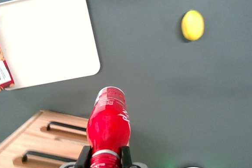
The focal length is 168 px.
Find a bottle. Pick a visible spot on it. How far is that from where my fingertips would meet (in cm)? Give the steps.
Where the fingertips would meet: pixel (104, 155), depth ≈ 15.5 cm
Bottle: pixel (109, 125), depth ≈ 16.1 cm
Ahead = object depth - fingertip depth = 16.1 - 15.5 = 0.6 cm
Right of the fingertips ≈ 0.4 cm
Down from the fingertips ≈ -2.6 cm
Distance = √(ahead² + right² + down²) = √(0.6² + 0.4² + (-2.6)²) = 2.7 cm
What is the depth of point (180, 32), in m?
0.522
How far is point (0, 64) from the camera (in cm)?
53.8
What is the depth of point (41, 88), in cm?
59.9
